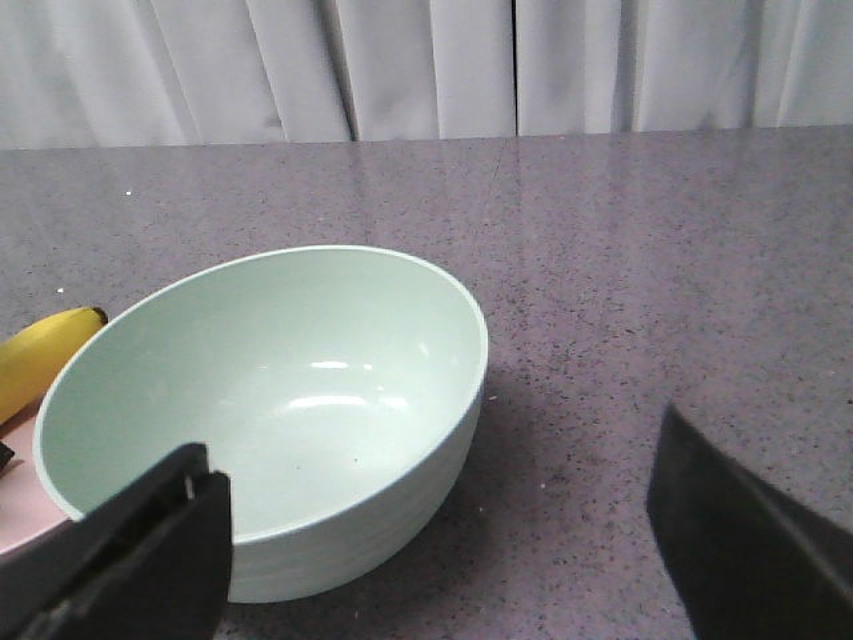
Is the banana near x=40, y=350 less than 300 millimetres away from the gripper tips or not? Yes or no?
No.
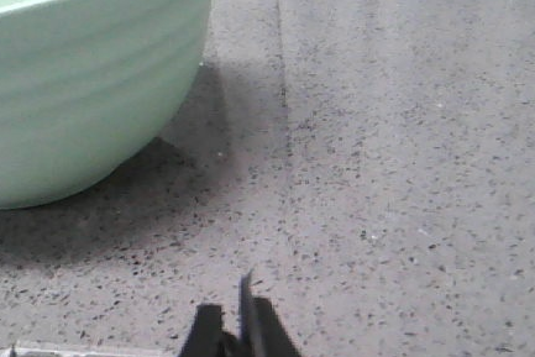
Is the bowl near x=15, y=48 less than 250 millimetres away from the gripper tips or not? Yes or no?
Yes.
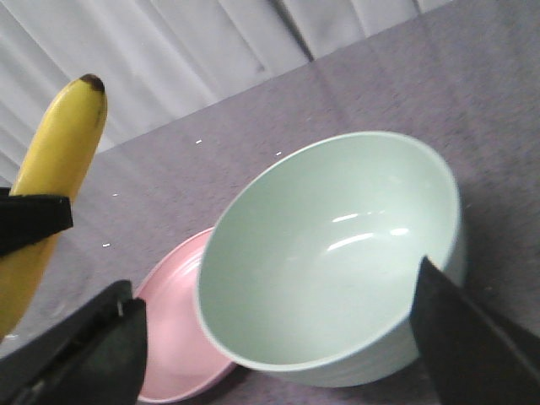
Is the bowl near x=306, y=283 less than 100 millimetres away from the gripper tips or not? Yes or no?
No.
